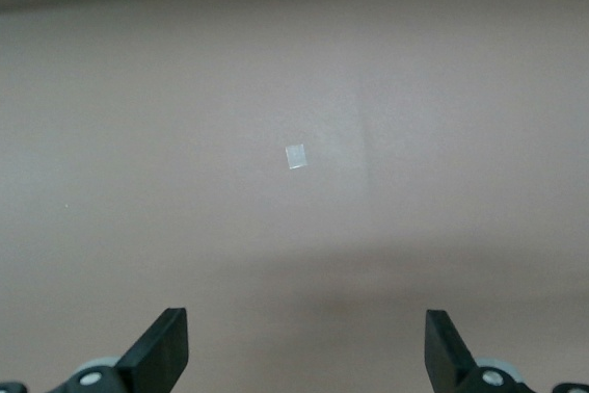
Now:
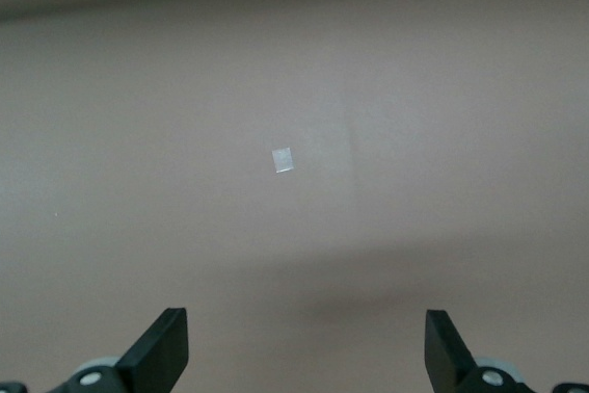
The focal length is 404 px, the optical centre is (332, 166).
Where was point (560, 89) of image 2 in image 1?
[578, 92]
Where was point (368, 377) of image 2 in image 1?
[376, 377]
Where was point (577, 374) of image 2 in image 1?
[588, 379]
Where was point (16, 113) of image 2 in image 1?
[27, 103]
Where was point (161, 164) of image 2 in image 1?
[172, 158]
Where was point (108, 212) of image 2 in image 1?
[118, 205]
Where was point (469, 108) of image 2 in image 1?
[485, 108]
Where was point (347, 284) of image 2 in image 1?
[358, 283]
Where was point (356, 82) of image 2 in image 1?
[372, 80]
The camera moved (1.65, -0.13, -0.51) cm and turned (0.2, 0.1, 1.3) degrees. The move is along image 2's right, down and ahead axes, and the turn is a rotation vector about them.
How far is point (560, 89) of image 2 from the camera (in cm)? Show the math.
Same point in image 1: (578, 92)
Lens distortion: small
Corrected for the turn = (578, 92) rotated by (-0.2, -0.1, -1.3) degrees = (575, 88)
Disparity in x = 575 - 560 = 15 px
Pixels from centre = 575 - 332 = 243 px
Depth = (focal length × move right - pixels from centre × move ahead) / disparity = (404 × 1.65 - 243 × (-0.51)) / 15 = (666.6 - (-123.93)) / 15 = 790.53 / 15 = 52.7 cm
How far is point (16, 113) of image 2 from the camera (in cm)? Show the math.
Same point in image 1: (27, 103)
Lens distortion: small
Corrected for the turn = (27, 103) rotated by (-0.2, -0.1, -1.3) degrees = (25, 111)
Disparity in x = 25 - 16 = 9 px, too small to triangulate
Estimated depth ≈ 55.8 cm
